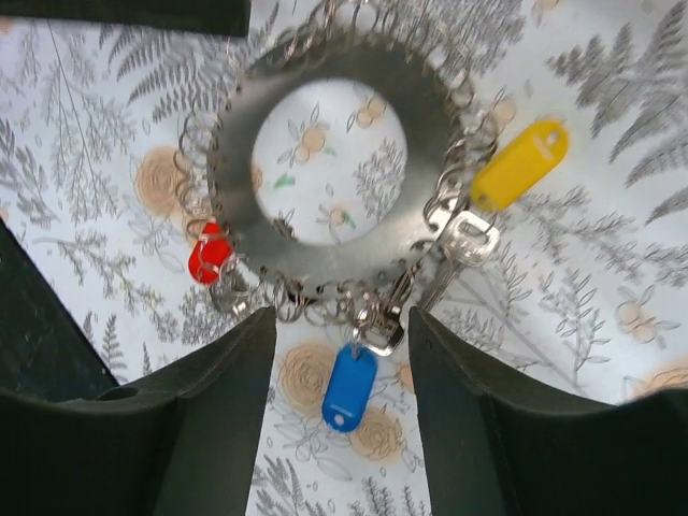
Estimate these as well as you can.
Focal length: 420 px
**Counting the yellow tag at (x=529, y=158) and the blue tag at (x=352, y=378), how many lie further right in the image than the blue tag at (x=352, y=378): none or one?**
One.

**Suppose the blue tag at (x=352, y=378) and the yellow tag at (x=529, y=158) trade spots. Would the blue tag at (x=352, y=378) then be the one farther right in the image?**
Yes.

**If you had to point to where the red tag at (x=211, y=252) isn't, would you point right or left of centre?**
Right.

